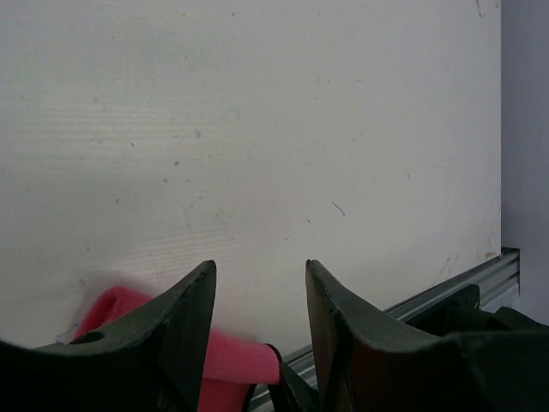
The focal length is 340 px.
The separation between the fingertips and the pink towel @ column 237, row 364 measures 4.9 inches.
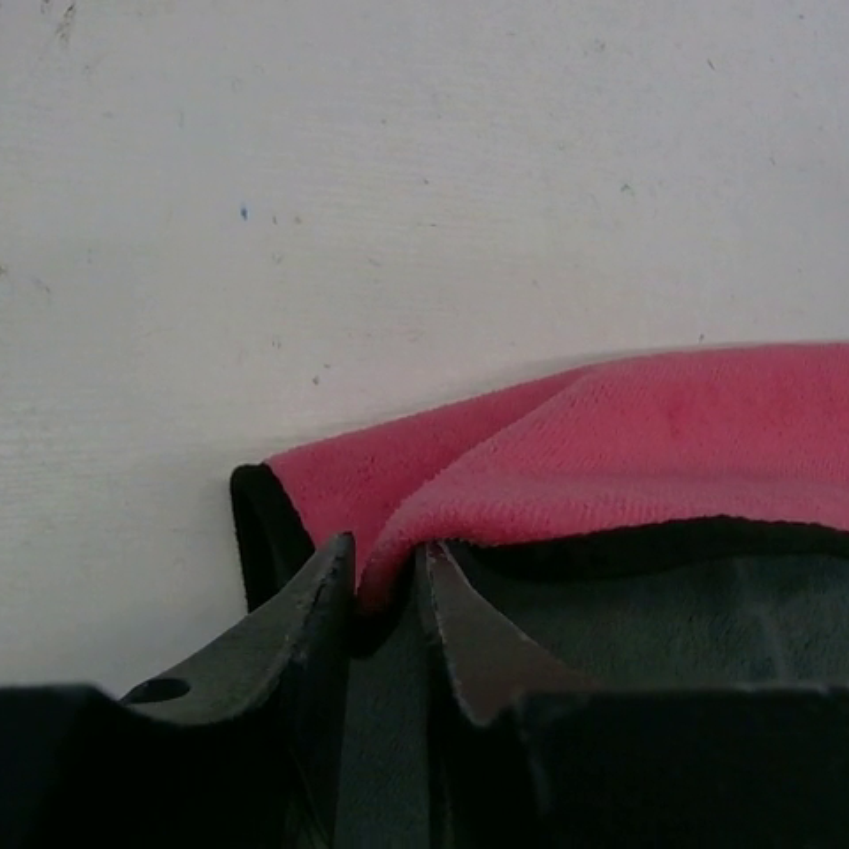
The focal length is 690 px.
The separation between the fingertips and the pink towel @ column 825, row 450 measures 6.5 inches.
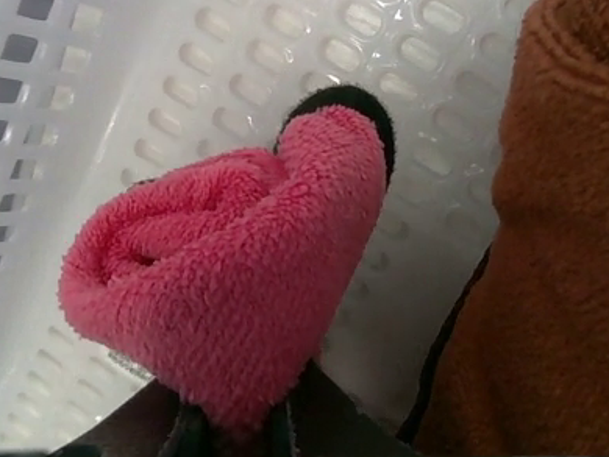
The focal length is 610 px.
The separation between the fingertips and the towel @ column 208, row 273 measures 2.4 inches.
